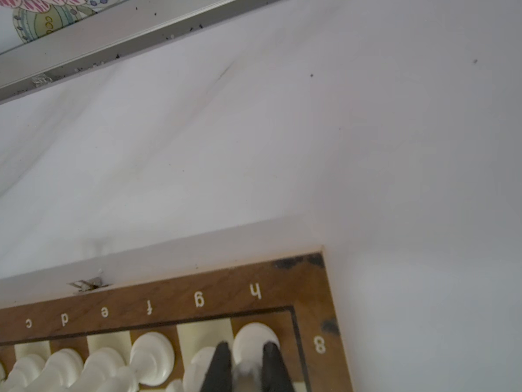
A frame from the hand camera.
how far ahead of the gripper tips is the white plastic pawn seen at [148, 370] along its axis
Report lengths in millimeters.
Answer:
14 mm
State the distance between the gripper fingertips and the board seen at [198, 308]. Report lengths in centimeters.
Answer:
3.5 cm
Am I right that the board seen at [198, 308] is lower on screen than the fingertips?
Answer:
No
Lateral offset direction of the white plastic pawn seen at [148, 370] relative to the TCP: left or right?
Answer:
Left
